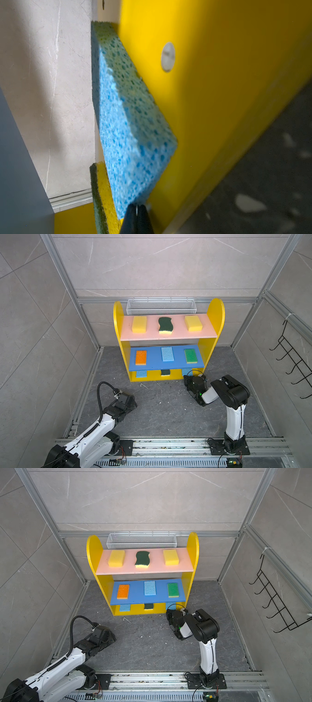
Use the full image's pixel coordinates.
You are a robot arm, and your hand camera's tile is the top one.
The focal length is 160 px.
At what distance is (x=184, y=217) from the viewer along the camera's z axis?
0.08 m

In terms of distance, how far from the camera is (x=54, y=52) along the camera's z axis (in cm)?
32.0

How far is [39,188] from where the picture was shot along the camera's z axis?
0.906ft

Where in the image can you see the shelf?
(225, 91)

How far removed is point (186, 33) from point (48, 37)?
0.36 m

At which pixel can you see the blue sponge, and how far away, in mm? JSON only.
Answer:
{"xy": [129, 127], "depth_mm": 61}

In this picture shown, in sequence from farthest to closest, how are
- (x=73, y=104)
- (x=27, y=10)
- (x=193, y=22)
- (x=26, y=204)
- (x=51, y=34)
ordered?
(x=73, y=104) → (x=51, y=34) → (x=27, y=10) → (x=26, y=204) → (x=193, y=22)

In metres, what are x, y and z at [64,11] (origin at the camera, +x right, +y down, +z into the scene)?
(-0.177, -0.190, 0.287)

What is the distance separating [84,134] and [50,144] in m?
0.11

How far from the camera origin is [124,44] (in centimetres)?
10.2

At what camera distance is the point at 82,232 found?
36.5cm

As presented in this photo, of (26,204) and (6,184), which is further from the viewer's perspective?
(26,204)

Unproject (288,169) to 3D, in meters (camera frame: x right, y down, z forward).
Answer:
(0.031, 0.012, 0.041)

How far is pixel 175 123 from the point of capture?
0.06 metres

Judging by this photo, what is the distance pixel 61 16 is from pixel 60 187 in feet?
2.10

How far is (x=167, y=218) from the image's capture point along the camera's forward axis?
0.08 m

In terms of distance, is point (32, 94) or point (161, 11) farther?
point (32, 94)

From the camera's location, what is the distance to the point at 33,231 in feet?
0.74

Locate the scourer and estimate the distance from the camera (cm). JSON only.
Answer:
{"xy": [99, 212], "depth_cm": 17.3}
